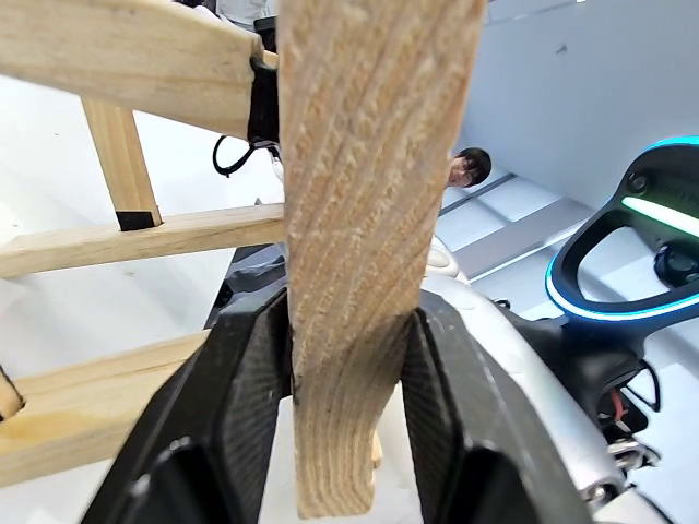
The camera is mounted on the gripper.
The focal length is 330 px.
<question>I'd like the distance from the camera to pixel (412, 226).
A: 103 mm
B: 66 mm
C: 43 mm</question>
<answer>B: 66 mm</answer>
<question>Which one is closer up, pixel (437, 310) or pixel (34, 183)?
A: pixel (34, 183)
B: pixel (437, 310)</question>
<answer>B: pixel (437, 310)</answer>
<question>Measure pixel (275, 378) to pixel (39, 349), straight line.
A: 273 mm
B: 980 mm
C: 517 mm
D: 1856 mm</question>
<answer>A: 273 mm</answer>
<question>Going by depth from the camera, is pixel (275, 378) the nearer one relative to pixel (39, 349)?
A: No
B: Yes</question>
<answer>B: Yes</answer>
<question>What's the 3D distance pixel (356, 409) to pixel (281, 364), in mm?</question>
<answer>25 mm</answer>
